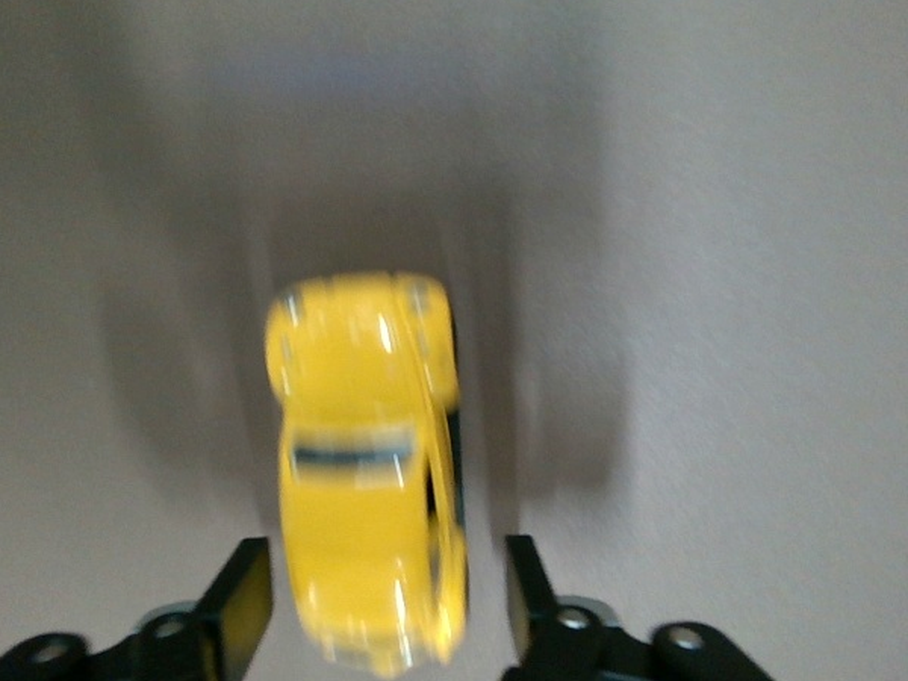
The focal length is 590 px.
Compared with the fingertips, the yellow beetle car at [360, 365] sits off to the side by 0.004m left.
